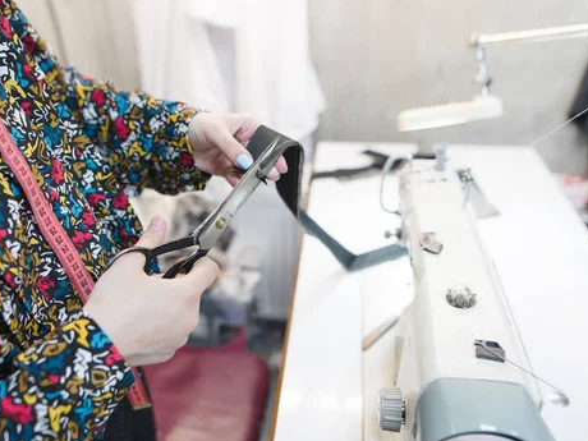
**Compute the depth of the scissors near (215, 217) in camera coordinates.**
About 52.8cm

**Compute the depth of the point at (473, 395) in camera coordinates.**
About 46.0cm

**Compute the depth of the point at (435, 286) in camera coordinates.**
About 56.0cm

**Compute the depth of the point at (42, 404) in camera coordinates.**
About 40.0cm

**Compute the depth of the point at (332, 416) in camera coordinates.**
About 64.6cm

